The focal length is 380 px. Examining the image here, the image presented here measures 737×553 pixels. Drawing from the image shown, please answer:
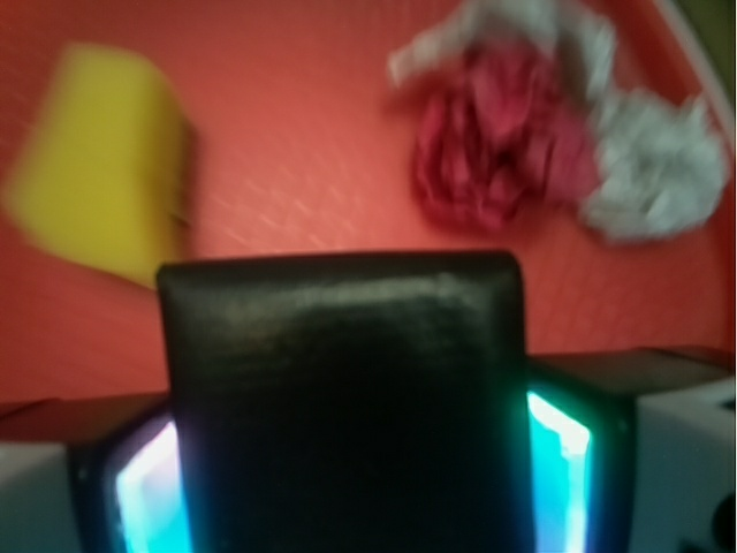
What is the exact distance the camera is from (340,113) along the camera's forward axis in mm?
124

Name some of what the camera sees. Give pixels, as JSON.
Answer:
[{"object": "black box", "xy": [342, 398]}]

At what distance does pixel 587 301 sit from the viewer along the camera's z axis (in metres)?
0.125

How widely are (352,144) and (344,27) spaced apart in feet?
0.139

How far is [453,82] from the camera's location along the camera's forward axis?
0.416 ft

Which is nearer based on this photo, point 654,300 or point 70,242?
point 70,242

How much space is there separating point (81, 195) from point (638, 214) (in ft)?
0.510

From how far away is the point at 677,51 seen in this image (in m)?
0.125

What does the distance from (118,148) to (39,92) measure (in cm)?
6.5

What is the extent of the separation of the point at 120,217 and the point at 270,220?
0.044m

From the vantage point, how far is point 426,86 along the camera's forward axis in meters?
0.127

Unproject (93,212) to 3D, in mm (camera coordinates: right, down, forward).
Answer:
(-63, -17, 91)

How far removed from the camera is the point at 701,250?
0.128 metres

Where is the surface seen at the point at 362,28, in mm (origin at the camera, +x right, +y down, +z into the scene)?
(4, -87, 126)

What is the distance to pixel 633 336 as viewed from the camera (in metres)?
0.124

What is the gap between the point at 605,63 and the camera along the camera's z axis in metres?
0.109
